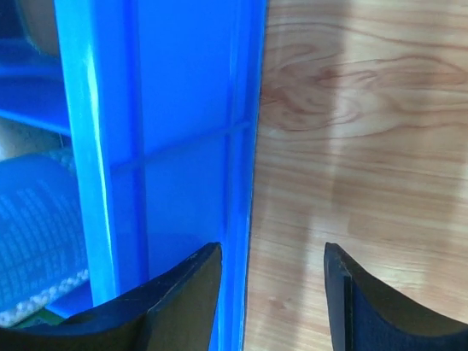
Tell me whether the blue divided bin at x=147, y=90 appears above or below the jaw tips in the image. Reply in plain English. The blue divided bin at x=147, y=90 appears above the jaw tips in the image.
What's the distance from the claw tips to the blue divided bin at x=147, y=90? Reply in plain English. The distance separating the blue divided bin at x=147, y=90 from the fingertips is 7.7 cm.
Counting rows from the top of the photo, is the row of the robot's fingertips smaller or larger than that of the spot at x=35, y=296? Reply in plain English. The row number is smaller for the robot's fingertips.
